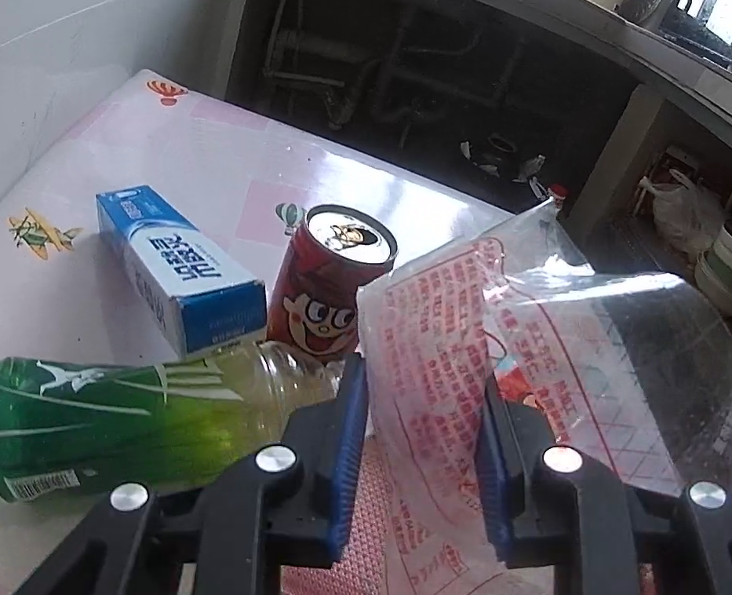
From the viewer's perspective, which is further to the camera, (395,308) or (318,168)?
(318,168)

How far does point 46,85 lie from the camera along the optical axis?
15.01 inches

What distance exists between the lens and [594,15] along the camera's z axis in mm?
916

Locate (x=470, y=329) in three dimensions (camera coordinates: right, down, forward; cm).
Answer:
(2.5, 0.8, 11.4)

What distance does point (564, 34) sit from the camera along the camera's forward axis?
3.242ft

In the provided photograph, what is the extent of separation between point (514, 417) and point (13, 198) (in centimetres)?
42.6

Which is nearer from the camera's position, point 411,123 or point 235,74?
point 235,74

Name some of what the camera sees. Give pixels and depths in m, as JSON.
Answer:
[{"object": "blue-and-white toothpaste box", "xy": [182, 267], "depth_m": 0.220}, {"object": "green bottle", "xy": [111, 424], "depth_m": 0.178}, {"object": "bench", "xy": [158, 149], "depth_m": 0.450}, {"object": "red cartoon can", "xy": [327, 290], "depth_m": 0.269}]

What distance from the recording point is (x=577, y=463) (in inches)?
3.01

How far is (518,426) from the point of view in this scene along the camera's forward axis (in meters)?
0.093

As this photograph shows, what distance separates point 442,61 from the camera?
132.5 centimetres

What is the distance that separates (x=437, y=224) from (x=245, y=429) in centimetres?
34.9

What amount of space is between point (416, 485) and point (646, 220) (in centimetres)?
112.2

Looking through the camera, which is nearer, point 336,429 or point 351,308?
point 336,429

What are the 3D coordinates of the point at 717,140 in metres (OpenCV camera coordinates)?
(0.834, -0.361, 0.883)

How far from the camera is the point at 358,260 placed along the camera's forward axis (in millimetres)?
258

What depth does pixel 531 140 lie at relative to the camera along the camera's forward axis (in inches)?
56.38

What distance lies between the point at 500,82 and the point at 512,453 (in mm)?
1457
